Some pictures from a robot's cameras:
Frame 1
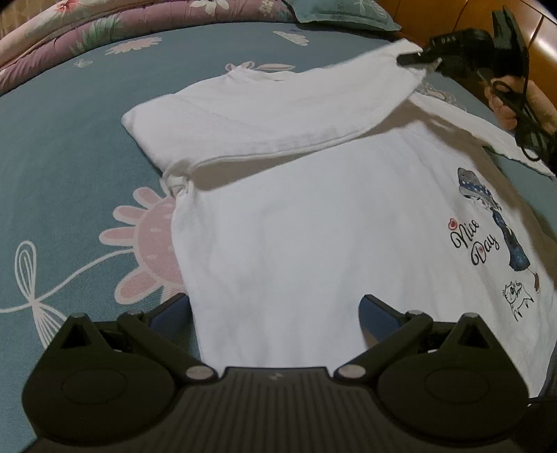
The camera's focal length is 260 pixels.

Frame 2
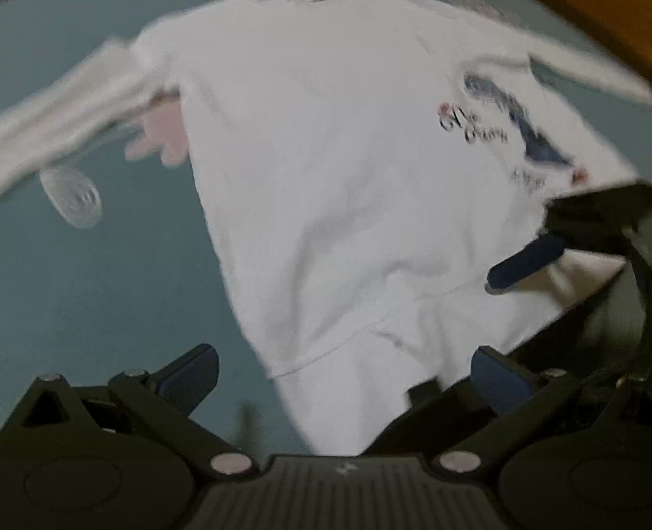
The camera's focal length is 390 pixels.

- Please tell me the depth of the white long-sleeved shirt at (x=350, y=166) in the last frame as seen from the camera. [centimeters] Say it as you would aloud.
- twenty-seven centimetres
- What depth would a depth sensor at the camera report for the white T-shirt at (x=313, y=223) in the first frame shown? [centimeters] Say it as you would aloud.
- eighteen centimetres
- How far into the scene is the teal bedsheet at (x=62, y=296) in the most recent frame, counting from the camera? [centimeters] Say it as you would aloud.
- nineteen centimetres
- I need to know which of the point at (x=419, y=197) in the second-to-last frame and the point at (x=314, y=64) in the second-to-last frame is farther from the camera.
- the point at (x=314, y=64) in the second-to-last frame
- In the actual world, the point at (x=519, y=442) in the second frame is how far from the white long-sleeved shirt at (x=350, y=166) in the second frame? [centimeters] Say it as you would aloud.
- twenty-three centimetres
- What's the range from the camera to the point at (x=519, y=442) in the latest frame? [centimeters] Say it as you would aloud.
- six centimetres
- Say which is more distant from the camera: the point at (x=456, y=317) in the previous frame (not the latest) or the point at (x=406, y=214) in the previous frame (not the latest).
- the point at (x=406, y=214) in the previous frame (not the latest)
